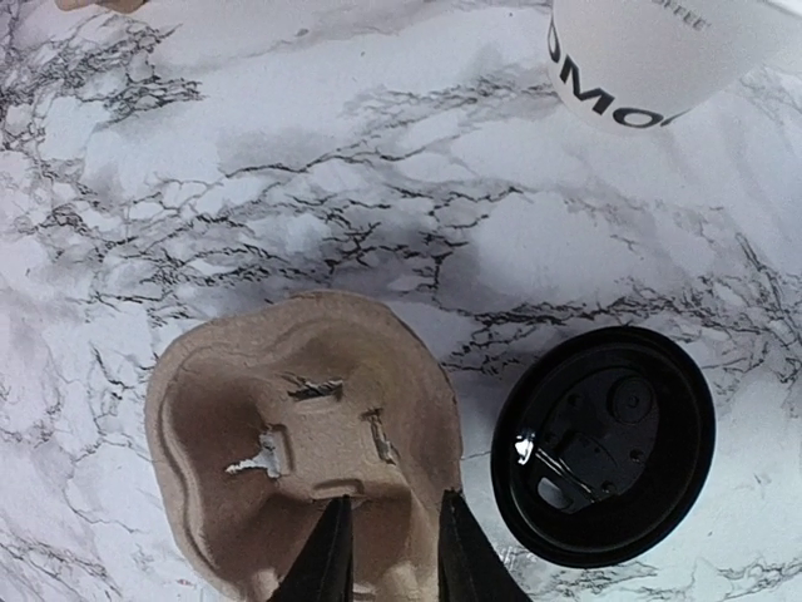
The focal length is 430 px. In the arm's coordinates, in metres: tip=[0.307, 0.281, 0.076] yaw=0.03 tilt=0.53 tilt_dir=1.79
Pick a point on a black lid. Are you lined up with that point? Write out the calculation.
Black lid: pixel (605, 435)
Spot straight below the gripper: (400, 495)
Error right in the image ≈ 0.076 m
Error up in the image ≈ 0.001 m
Image right, in the arm's axes = (cos(yaw), sin(yaw)) = (cos(0.03), sin(0.03)) = (1.000, 0.030)
Image up, in the arm's axes = (-sin(yaw), cos(yaw)) = (-0.030, 1.000)
Move = error right × image right + error up × image up = 0.076 × (1.000, 0.030) + 0.001 × (-0.030, 1.000) = (0.076, 0.003) m
Goal = tip + move = (0.307, 0.281) + (0.076, 0.003) = (0.383, 0.284) m
Distance to move = √(0.076² + 0.003²) = 0.076 m
Lined up (within 0.02 m)? 0.076 ≥ 0.02, so no
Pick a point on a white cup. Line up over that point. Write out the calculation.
White cup: pixel (633, 63)
Spot straight below the gripper: (400, 495)
Error right in the image ≈ 0.073 m
Error up in the image ≈ 0.120 m
Image right, in the arm's axes = (cos(yaw), sin(yaw)) = (cos(0.03), sin(0.03)) = (1.000, 0.030)
Image up, in the arm's axes = (-sin(yaw), cos(yaw)) = (-0.030, 1.000)
Move = error right × image right + error up × image up = 0.073 × (1.000, 0.030) + 0.120 × (-0.030, 1.000) = (0.069, 0.122) m
Goal = tip + move = (0.307, 0.281) + (0.069, 0.122) = (0.376, 0.403) m
Distance to move = √(0.069² + 0.122²) = 0.140 m
Lined up to begin with (within 0.02 m)? 0.140 ≥ 0.02, so no
